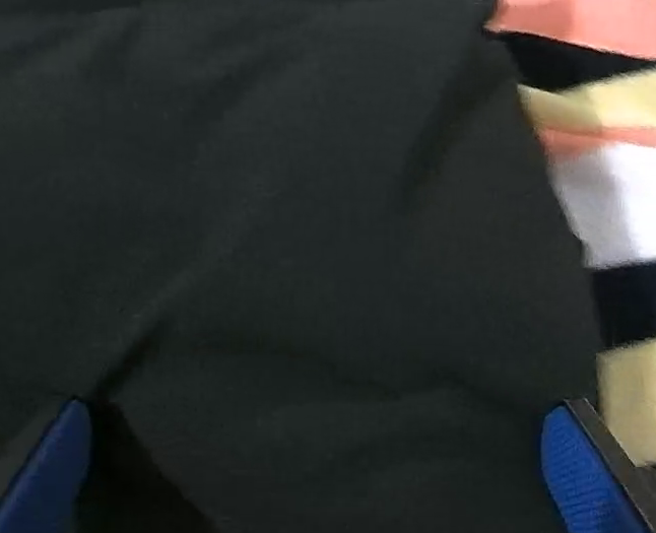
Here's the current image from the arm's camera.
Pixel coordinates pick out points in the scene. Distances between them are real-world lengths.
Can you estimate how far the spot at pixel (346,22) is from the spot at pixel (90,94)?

roughly 71 mm

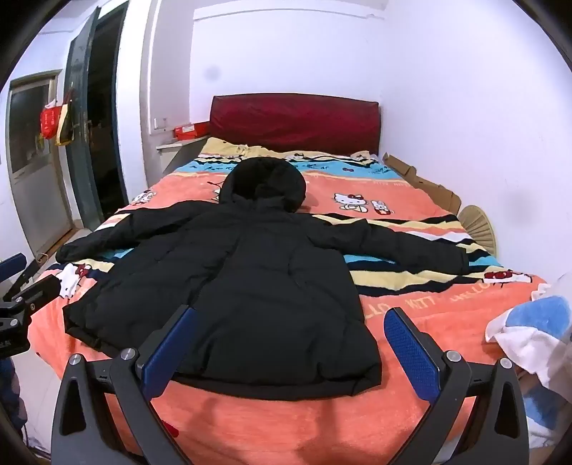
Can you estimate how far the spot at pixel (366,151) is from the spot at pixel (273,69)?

roughly 1102 mm

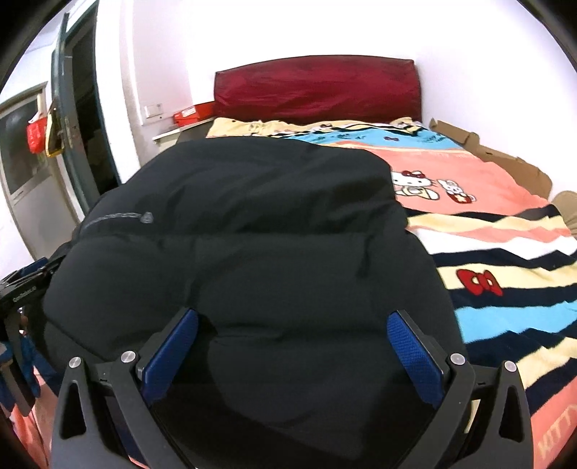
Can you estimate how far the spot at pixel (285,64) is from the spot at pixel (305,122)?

roughly 465 mm

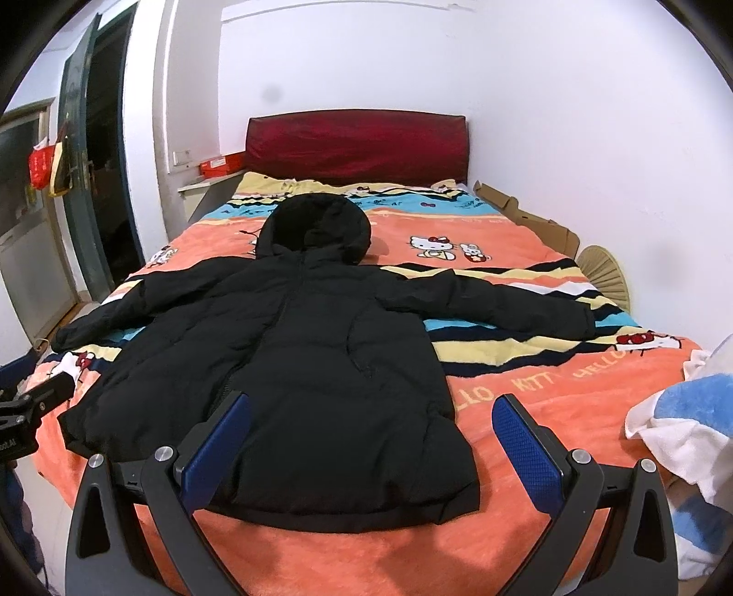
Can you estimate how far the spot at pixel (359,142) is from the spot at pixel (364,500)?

roughly 1813 mm

